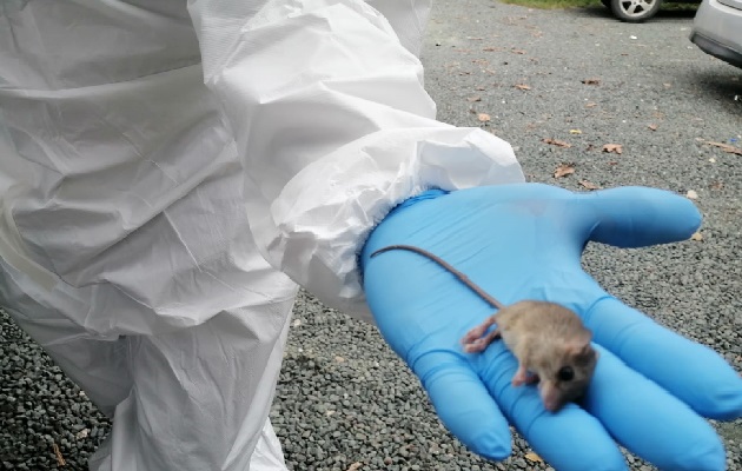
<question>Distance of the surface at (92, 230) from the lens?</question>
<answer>74.1 cm.</answer>
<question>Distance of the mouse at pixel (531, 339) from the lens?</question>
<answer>53.4 cm.</answer>
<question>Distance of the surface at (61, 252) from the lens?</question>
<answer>74.6 cm.</answer>
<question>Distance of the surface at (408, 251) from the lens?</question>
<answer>58.0 cm.</answer>
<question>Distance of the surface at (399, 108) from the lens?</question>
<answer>65.0 cm.</answer>
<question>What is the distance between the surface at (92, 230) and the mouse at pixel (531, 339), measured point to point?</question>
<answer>33.6 cm.</answer>
